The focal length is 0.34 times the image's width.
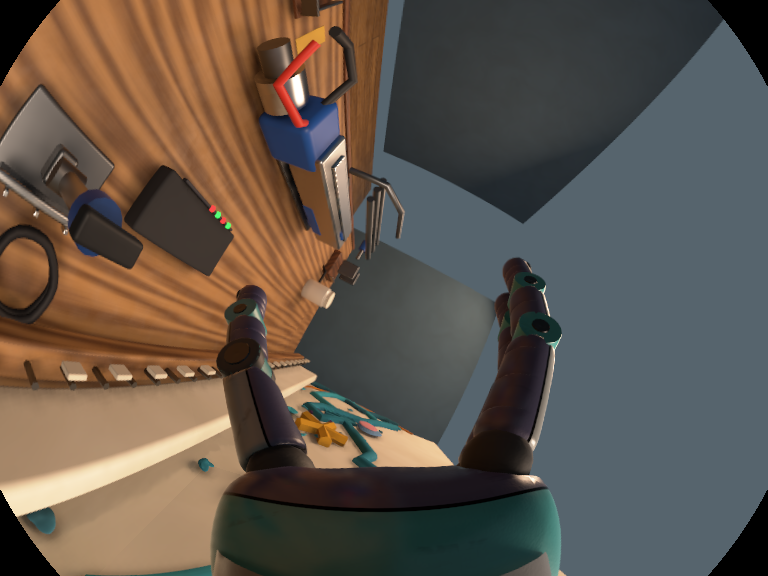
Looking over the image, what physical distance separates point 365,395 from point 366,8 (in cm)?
407.5

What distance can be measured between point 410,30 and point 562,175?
259.9 cm

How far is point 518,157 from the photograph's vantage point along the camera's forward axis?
9.393 ft

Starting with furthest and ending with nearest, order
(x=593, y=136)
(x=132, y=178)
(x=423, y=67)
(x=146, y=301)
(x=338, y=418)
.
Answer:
1. (x=423, y=67)
2. (x=593, y=136)
3. (x=338, y=418)
4. (x=146, y=301)
5. (x=132, y=178)

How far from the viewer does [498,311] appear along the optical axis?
4.52 inches

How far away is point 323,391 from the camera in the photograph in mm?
1904

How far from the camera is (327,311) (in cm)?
328.0

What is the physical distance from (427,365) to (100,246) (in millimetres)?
3367

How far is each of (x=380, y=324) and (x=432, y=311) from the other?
27.86 inches

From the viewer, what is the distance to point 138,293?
42.7cm

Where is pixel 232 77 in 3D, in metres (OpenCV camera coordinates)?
(-0.336, -0.468, 0.376)

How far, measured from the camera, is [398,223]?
2.788 feet

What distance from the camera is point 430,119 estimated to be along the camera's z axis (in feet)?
9.927

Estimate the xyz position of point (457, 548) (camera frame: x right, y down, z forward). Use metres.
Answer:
(0.010, 0.035, 0.022)

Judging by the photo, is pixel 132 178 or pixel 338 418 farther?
pixel 338 418

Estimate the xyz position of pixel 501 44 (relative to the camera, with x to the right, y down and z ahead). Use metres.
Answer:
(1.178, -2.442, 1.611)

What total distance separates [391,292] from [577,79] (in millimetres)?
3412

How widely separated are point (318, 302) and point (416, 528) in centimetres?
165.7

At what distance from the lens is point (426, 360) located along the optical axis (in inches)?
127.18

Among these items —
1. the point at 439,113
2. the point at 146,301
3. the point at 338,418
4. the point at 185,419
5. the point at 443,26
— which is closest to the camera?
the point at 185,419

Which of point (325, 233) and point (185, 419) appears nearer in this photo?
point (185, 419)

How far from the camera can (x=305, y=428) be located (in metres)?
1.005

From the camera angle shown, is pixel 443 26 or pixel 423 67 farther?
pixel 423 67
